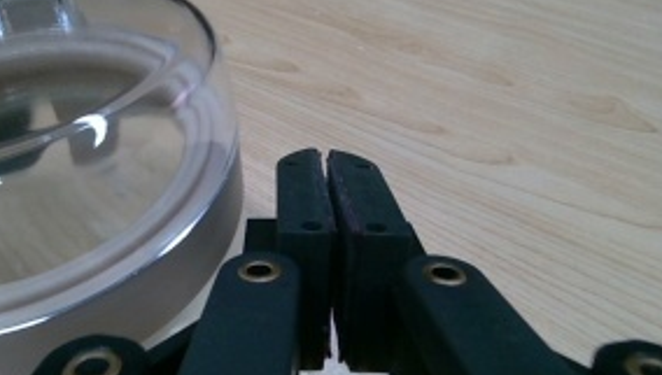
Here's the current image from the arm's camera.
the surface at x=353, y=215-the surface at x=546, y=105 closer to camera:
The surface at x=353, y=215.
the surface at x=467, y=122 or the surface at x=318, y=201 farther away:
The surface at x=467, y=122.
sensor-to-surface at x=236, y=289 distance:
0.068 metres.
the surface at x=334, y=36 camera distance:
0.295 metres.
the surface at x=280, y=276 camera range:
0.071 metres.
